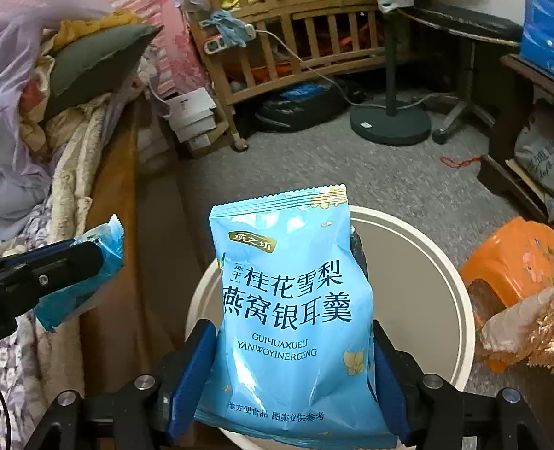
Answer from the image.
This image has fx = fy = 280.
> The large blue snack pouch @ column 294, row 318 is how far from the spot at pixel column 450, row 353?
I get 0.198 meters.
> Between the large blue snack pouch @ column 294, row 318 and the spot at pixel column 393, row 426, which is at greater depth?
The large blue snack pouch @ column 294, row 318 is further away.
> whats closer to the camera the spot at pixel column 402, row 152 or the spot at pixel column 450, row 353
The spot at pixel column 450, row 353 is closer to the camera.
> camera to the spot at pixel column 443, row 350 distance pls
Its depth is about 0.217 meters.
